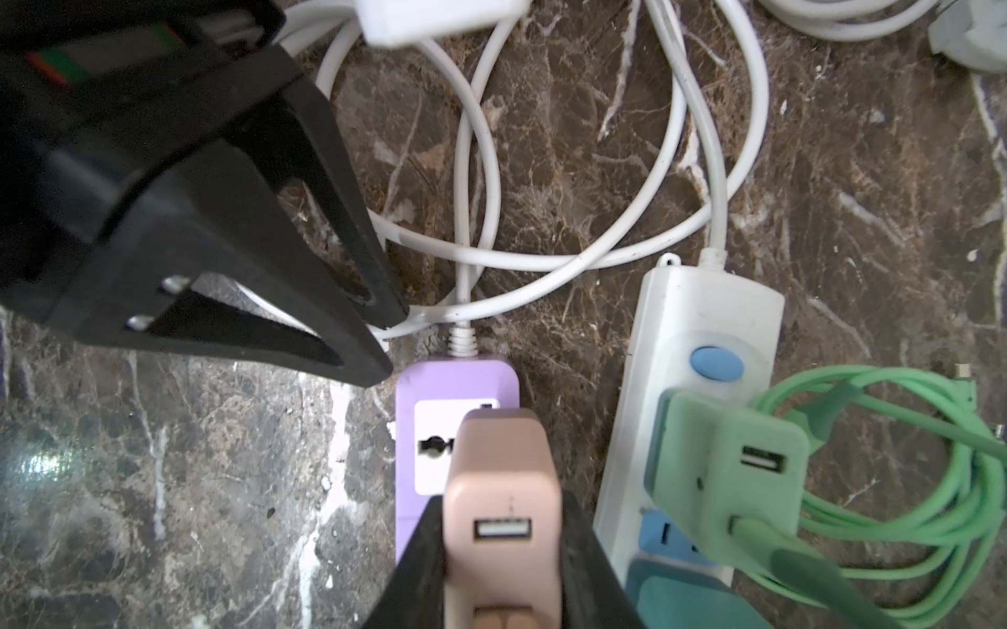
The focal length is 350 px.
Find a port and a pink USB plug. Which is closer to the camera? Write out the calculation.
Port: at (763, 459), depth ≈ 10.0 cm
Pink USB plug: at (501, 496), depth ≈ 7.4 cm
Comparison: 7.4 < 10.0
Closer: pink USB plug
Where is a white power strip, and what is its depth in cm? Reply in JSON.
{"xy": [708, 320], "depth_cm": 14.4}
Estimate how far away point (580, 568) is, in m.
0.068
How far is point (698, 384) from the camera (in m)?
0.144
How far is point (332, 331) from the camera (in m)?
0.104
